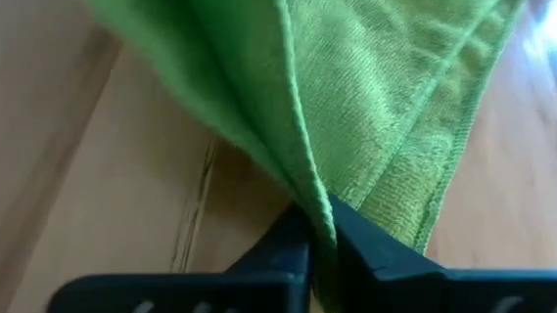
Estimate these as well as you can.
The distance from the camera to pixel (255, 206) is 11.1cm.
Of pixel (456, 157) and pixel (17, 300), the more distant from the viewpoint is pixel (456, 157).
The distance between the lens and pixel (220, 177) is 11.2cm.
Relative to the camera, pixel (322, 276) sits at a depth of 8.6cm.
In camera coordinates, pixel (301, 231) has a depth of 7.6cm.
